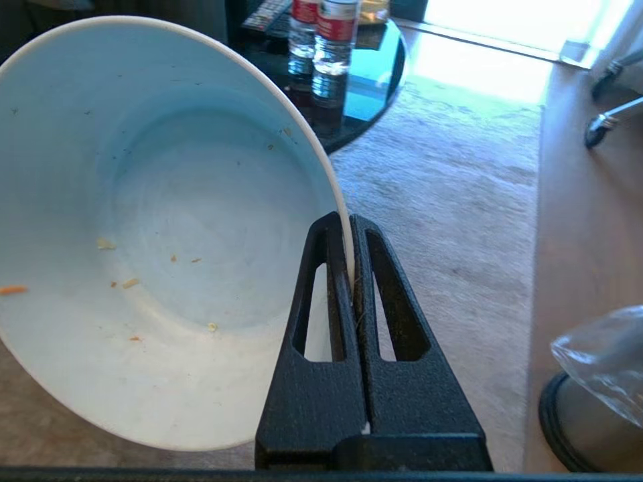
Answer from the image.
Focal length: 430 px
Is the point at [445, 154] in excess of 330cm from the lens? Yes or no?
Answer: No.
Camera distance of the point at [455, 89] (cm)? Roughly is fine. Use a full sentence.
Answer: The point at [455, 89] appears at a camera distance of 163cm.
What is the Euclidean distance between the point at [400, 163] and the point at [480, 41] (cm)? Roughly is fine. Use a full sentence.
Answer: The point at [400, 163] and the point at [480, 41] are 103cm apart.
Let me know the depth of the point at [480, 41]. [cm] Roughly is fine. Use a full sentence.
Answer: The z-distance from the camera to the point at [480, 41] is 193cm.
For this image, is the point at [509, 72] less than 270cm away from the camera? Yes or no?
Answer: Yes.
